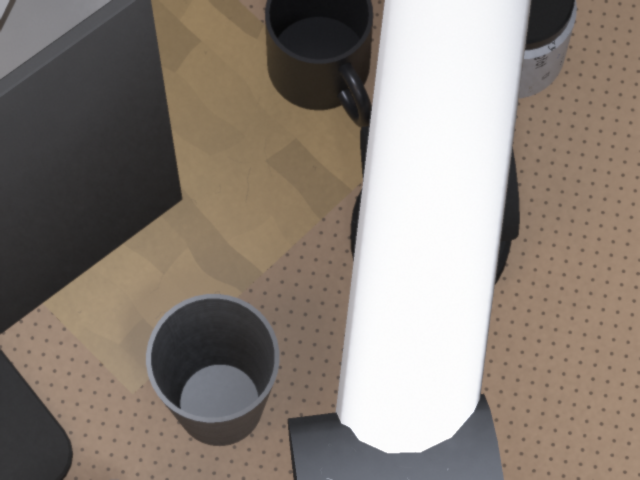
Query: Find the real distance, not the image one, between the point at (x=296, y=79) and the cup at (x=214, y=366). No need to be exact. Tell me briefly.
Result: About 0.2m.
Query: How far back from the lens is the mug at (x=321, y=40)? No need to be exact. Tell me briefly.
Result: About 1.6m.
Query: For this image, determine the depth of the point at (x=118, y=202). No need to be exact. Tell me briefly.
Result: 1.4m, roughly.
Query: What's the distance from my viewpoint to the cup at (x=214, y=366)? No need to be exact. Tell me briefly.
Result: The depth is 1.5m.
Query: Find the distance between the point at (x=636, y=38) and the camera. No need to be exact. Tell me briefly.
Result: I'd estimate 1.6m.
